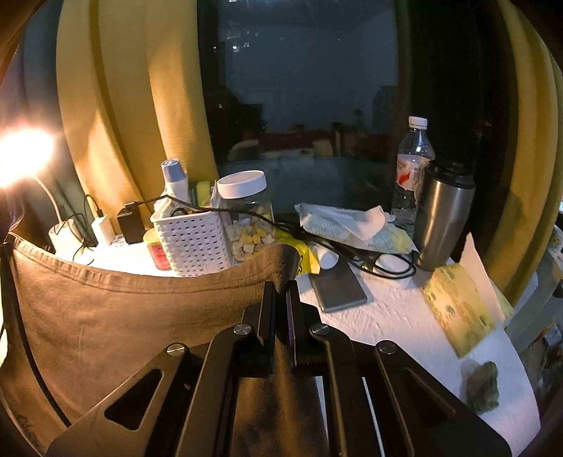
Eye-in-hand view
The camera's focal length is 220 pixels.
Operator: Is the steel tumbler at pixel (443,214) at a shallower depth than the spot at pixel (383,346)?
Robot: nope
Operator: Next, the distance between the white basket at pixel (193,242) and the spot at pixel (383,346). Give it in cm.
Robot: roughly 26.6 cm
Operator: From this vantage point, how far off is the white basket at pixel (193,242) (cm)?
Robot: Around 27.8 cm.
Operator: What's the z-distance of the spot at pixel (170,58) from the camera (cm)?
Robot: That's 19.2 cm.
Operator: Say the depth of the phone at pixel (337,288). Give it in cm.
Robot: It's about 28.1 cm away.
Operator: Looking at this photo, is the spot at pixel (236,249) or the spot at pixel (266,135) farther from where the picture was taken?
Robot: Looks like the spot at pixel (266,135).
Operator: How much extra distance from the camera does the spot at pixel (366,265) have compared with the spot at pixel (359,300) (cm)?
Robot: Around 5.4 cm, I think.
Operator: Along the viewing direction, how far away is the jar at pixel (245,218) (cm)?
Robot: Close to 27.9 cm.
